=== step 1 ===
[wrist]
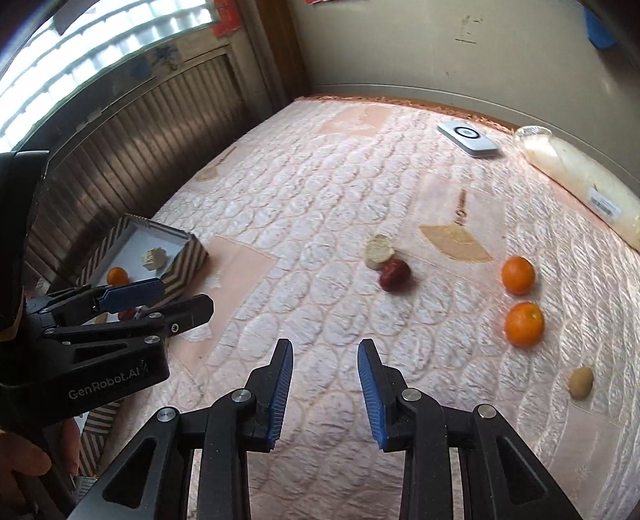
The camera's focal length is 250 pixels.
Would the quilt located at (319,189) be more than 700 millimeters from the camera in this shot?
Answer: Nope
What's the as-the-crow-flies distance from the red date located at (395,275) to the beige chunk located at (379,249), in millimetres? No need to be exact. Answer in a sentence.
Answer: The distance is about 29 millimeters.
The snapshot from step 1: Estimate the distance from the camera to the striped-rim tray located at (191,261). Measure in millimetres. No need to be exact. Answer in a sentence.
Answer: It's about 242 millimeters away.
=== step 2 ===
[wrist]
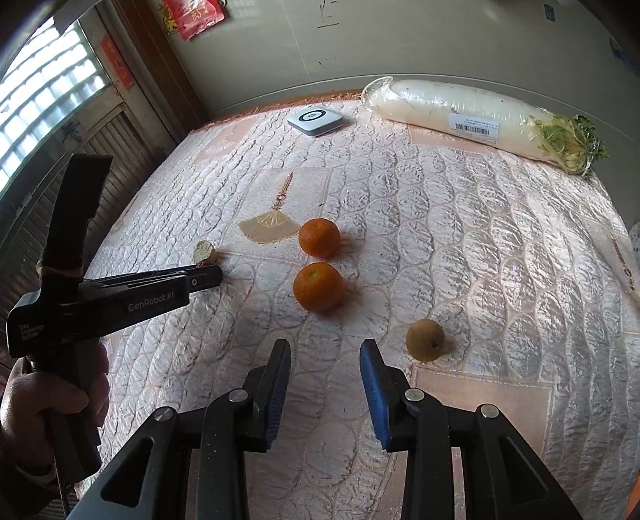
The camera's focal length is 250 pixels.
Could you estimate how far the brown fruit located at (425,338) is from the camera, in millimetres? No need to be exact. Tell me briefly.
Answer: Somewhere near 130 millimeters.
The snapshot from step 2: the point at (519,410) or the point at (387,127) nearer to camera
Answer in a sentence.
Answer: It looks like the point at (519,410) is nearer.
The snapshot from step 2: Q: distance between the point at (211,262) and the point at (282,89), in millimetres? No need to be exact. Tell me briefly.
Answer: Somewhere around 620 millimeters.
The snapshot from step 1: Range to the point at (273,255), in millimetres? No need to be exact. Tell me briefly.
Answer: Depth: 245 millimeters.
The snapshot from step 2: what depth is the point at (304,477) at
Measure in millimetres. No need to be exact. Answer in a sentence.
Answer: The camera is 112 millimeters from the point at (304,477).
